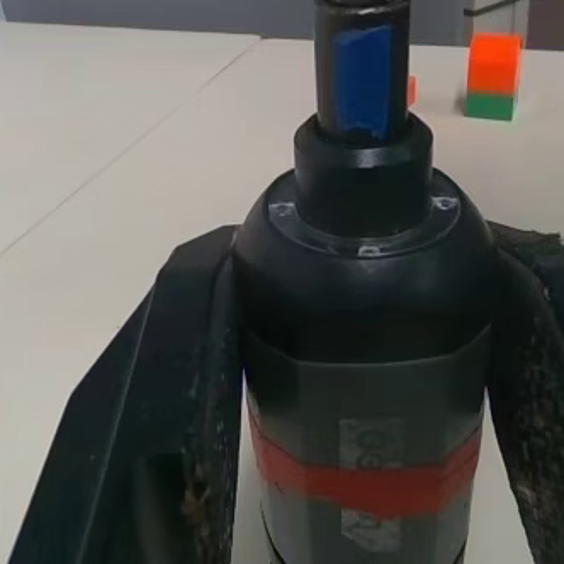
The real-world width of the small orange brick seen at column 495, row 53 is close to 3 cm.
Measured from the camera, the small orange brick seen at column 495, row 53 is 46 cm away.
